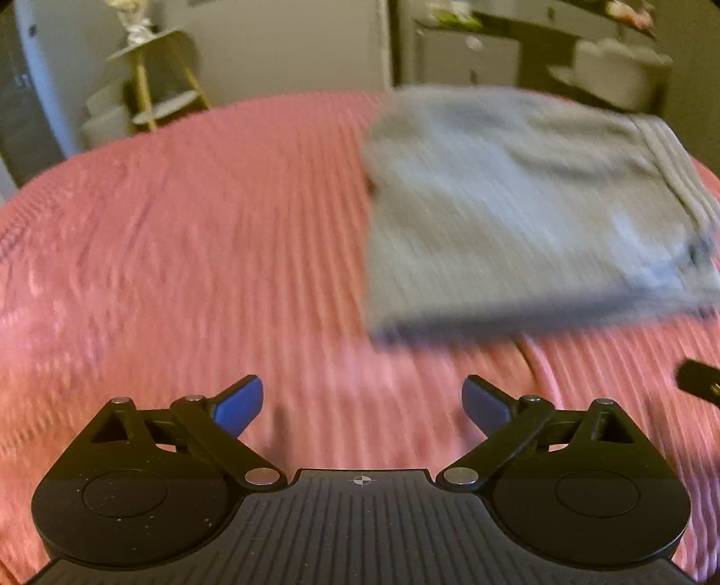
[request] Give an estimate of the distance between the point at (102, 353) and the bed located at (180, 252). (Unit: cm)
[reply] 11 cm
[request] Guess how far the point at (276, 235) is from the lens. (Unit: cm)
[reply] 27 cm
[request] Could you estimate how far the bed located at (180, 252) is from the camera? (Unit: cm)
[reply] 27 cm
